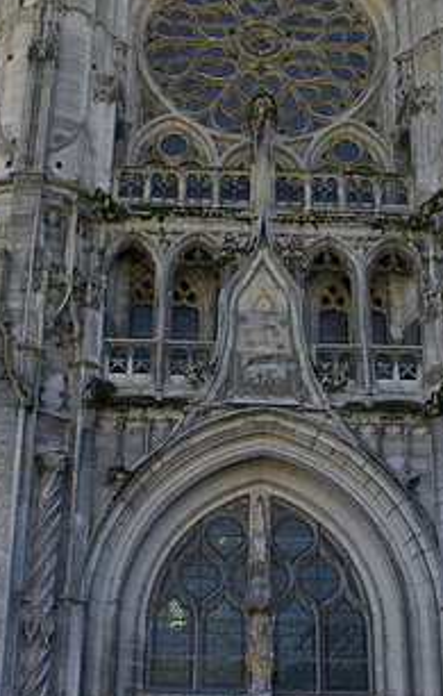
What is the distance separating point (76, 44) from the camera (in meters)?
20.6

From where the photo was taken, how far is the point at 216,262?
19527 millimetres

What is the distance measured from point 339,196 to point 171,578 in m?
6.80

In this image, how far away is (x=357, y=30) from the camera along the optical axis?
23.0 m

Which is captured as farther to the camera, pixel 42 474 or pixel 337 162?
pixel 337 162

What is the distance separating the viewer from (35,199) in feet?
61.7

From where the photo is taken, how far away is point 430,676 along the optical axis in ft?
54.8

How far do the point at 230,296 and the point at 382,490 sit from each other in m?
3.68

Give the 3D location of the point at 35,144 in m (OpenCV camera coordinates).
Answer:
(-2.90, -3.17, 19.38)

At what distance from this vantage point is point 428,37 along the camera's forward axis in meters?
21.2

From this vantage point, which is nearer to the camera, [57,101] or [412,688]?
[412,688]

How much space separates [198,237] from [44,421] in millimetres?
4098

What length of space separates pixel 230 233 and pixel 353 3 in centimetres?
627

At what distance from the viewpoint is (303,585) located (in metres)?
17.8

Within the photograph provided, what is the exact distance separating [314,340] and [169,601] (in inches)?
186

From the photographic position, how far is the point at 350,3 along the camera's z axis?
23186mm

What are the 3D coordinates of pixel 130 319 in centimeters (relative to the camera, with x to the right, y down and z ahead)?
(-145, -46, 1990)

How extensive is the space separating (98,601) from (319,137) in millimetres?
9063

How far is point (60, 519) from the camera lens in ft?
55.6

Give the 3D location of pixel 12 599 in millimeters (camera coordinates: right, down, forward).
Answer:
(-2649, 3178, 16059)
